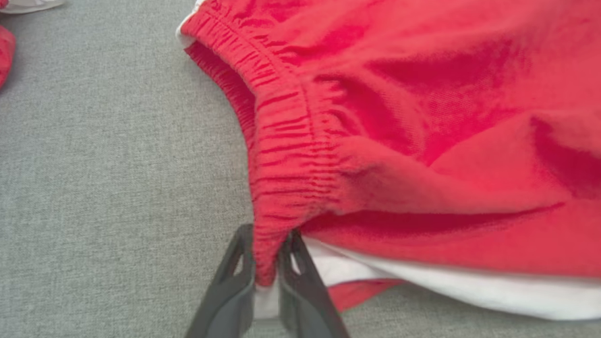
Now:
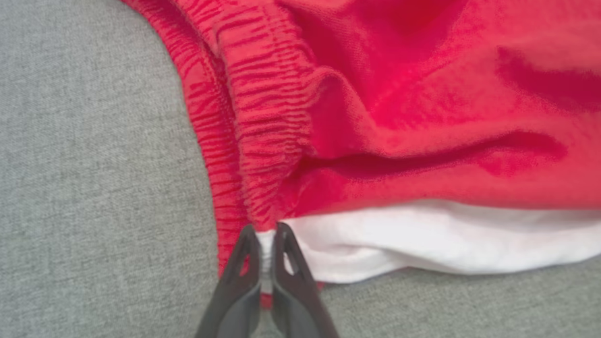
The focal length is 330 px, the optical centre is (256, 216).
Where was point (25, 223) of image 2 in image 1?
[120, 252]
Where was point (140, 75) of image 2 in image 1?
[215, 141]
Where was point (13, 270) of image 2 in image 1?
[109, 287]
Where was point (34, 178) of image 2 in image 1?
[128, 216]
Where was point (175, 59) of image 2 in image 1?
[245, 131]
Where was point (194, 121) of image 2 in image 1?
[254, 185]
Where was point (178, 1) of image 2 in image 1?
[251, 86]
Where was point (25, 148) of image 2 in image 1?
[123, 192]
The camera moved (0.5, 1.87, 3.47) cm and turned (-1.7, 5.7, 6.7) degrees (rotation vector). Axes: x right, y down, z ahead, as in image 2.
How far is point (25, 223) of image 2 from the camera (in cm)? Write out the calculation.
In image 1: (120, 252)
Lens distortion: small
Without the rotation = (120, 252) rotated by (1.7, -5.7, -6.7) degrees = (85, 262)
Disparity in x = 85 − 25 = 60 px
Pixels from centre = 85 − 256 = -171 px
Depth = (focal length × move right − pixels from centre × move ahead) ÷ disparity = (330 × 0.5 − (-171) × 3.47) ÷ 60 = (165 − (-593.37)) ÷ 60 = 758.37 ÷ 60 = 12.6 cm
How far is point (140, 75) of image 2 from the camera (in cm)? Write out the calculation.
In image 1: (215, 141)
Lens distortion: small
Without the rotation = (215, 141) rotated by (1.7, -5.7, -6.7) degrees = (171, 137)
Disparity in y = 137 − 75 = 62 px
Pixels from centre = 137 − 216 = -79 px
Depth = (focal length × move down − pixels from centre × move ahead) ÷ disparity = (330 × 1.87 − (-79) × 3.47) ÷ 62 = (617.1 − (-274.13)) ÷ 62 = 891.23 ÷ 62 = 14.4 cm
